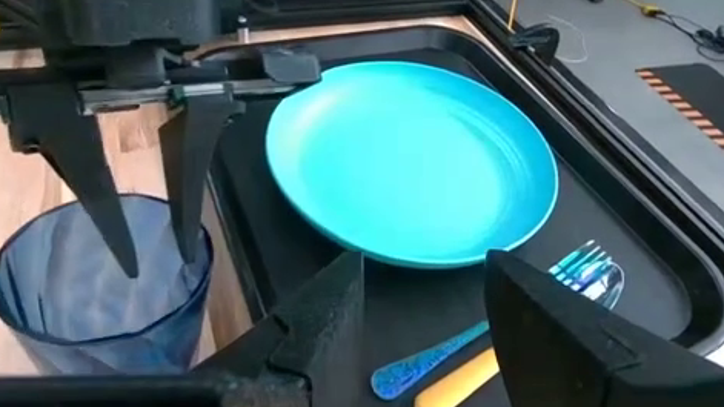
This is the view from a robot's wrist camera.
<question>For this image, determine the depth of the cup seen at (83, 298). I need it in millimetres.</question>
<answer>247 millimetres or so.</answer>
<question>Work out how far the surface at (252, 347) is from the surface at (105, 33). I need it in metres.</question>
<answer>Best guess: 0.148 metres.</answer>
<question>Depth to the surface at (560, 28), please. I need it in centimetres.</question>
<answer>It's roughly 252.7 centimetres from the lens.</answer>
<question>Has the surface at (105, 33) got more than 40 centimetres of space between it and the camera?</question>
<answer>No</answer>
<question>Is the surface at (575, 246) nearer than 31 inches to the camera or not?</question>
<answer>Yes</answer>
